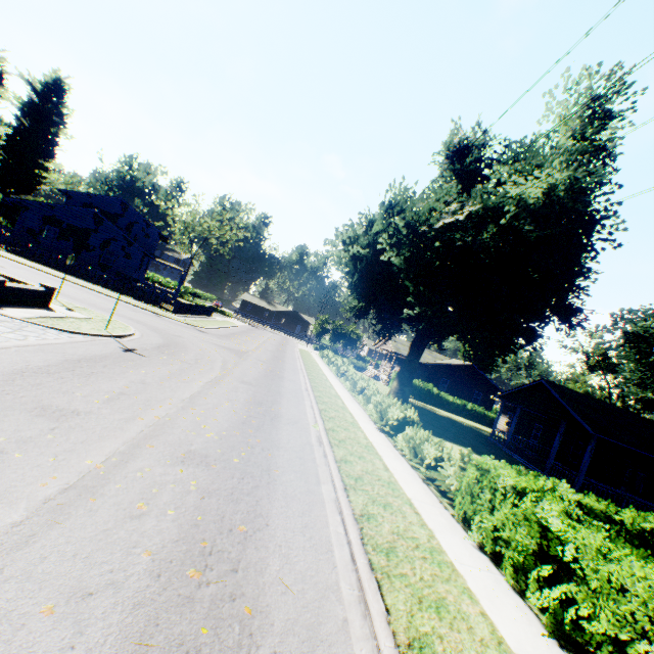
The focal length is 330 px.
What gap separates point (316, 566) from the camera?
15.9 feet

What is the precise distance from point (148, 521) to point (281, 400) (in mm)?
9485

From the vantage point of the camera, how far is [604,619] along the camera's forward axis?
14.9 ft

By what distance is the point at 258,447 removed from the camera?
8.21 metres

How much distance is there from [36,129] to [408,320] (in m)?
60.1

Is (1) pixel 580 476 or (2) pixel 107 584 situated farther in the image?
(1) pixel 580 476

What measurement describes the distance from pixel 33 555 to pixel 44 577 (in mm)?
331

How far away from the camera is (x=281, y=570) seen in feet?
14.7

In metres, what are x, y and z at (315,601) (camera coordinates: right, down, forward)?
(-0.15, 3.52, 4.20)

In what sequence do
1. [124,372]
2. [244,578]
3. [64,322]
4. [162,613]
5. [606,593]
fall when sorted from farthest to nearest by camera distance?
1. [64,322]
2. [124,372]
3. [606,593]
4. [244,578]
5. [162,613]

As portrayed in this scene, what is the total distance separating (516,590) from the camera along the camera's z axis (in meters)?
6.07

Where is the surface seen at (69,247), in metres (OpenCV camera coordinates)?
(-25.49, -7.86, 32.44)

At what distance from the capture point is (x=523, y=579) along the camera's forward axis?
19.8ft

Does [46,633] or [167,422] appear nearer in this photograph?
[46,633]

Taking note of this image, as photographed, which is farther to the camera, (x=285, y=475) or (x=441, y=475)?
(x=441, y=475)

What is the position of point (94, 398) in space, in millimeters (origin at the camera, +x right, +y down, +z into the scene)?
(-5260, 1607, 7398)

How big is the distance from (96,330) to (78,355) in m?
3.88

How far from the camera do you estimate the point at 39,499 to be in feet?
13.5

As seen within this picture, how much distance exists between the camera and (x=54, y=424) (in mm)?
5805

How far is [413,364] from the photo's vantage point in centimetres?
2877

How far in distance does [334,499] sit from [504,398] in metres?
25.1

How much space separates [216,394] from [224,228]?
69994 mm

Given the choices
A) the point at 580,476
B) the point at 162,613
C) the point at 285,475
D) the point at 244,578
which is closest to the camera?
the point at 162,613
